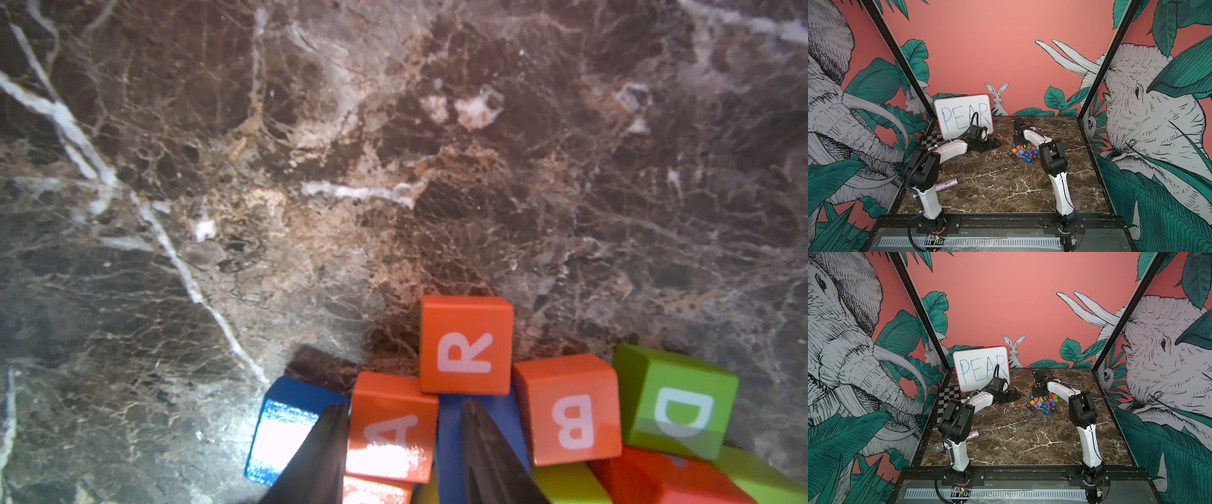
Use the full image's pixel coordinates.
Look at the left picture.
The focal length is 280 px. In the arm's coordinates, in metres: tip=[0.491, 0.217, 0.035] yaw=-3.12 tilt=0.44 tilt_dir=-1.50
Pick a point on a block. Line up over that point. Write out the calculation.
Block: pixel (394, 427)
Going straight down, the gripper lands at: (402, 420)
Offset right in the image ≈ -0.002 m
Offset up in the image ≈ -0.003 m
Image right, in the arm's axes = (cos(yaw), sin(yaw)) = (cos(-3.12), sin(-3.12)) = (-1.000, -0.022)
Image up, in the arm's axes = (-sin(yaw), cos(yaw)) = (0.022, -1.000)
Move = offset right * image right + offset up * image up = -0.002 * (-1.000, -0.022) + (-0.003) * (0.022, -1.000) = (0.002, 0.003) m
Target = tip + move = (0.491, 0.217) + (0.002, 0.003) = (0.493, 0.220) m
Distance to move = sqrt(0.002^2 + 0.003^2) = 0.004 m
Lined up to begin with (within 0.02 m)? 0.004 < 0.02, so yes
